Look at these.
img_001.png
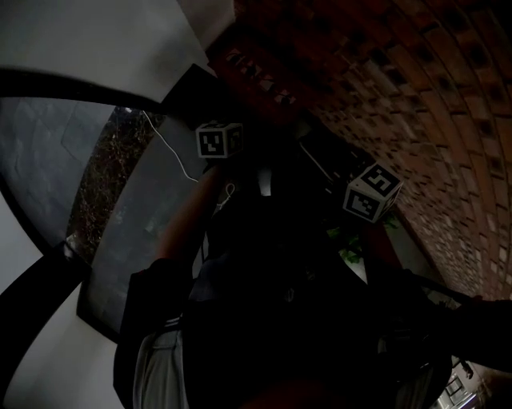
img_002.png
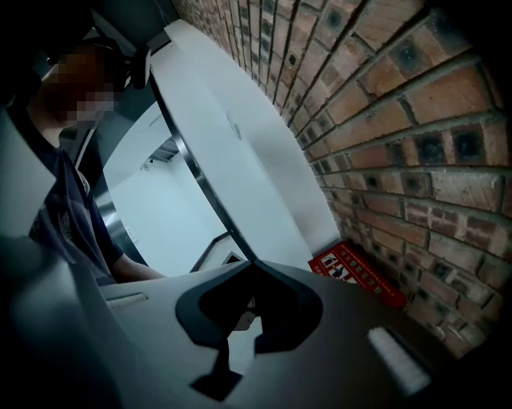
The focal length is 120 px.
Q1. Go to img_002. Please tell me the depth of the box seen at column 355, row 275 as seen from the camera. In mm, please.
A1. 295

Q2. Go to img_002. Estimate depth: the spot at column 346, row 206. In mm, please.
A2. 368

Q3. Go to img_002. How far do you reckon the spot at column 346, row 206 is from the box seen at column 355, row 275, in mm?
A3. 241

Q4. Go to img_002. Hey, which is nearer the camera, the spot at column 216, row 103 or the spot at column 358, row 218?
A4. spot at column 358, row 218

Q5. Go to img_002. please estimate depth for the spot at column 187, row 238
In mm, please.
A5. 2887

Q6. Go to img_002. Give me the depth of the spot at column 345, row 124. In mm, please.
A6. 203

